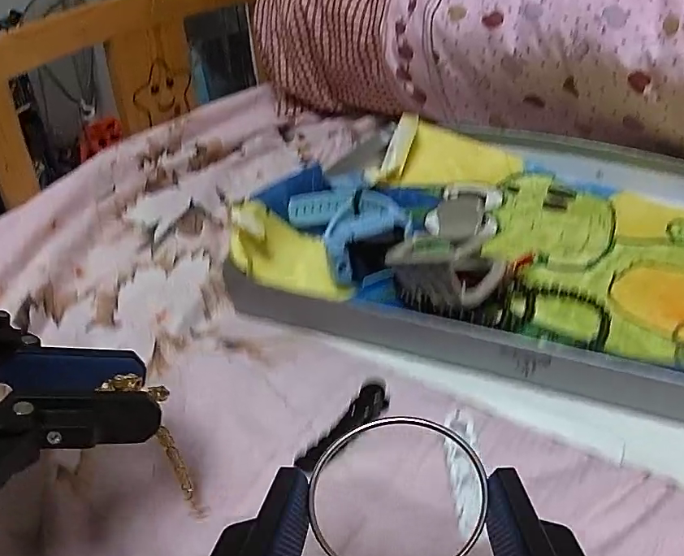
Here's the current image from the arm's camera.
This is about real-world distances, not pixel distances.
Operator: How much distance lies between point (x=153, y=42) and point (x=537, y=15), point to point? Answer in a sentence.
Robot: Going straight from point (x=153, y=42) to point (x=537, y=15) covers 47.6 cm.
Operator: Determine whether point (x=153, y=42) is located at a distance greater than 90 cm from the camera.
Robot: No
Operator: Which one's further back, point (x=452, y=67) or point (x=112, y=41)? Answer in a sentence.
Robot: Seen from the camera, of point (x=452, y=67) and point (x=112, y=41) the further one is point (x=112, y=41).
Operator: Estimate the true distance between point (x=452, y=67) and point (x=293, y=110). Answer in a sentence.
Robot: The actual distance between point (x=452, y=67) and point (x=293, y=110) is close to 24.4 cm.
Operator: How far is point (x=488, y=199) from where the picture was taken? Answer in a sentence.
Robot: The depth of point (x=488, y=199) is 37.8 cm.
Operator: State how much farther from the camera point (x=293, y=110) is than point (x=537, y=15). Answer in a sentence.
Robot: In this image, point (x=293, y=110) is behind point (x=537, y=15) by roughly 26.7 cm.
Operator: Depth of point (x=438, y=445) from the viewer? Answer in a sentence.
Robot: Looking through the camera, point (x=438, y=445) is about 20.4 cm away.
